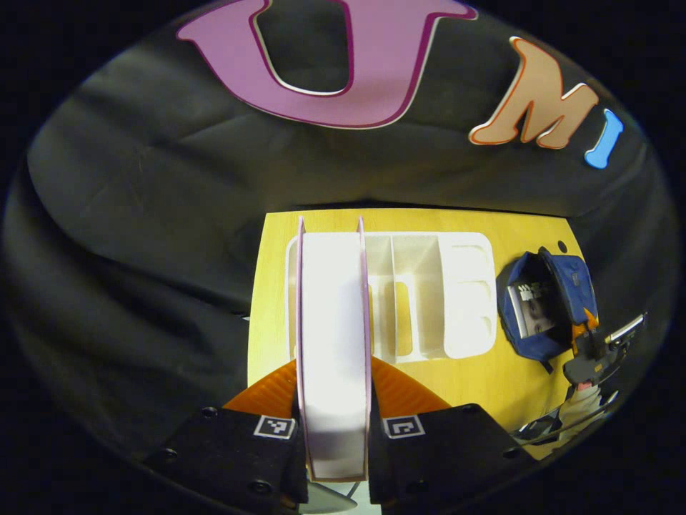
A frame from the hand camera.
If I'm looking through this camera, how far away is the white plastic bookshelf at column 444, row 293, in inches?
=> 13.5 inches
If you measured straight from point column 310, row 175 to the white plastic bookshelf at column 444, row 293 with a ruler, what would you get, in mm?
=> 349 millimetres
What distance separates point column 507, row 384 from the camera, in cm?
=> 38.0 centimetres
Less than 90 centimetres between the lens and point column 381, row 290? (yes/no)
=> Yes
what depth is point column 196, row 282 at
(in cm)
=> 51.4 centimetres
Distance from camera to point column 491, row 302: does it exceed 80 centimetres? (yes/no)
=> No
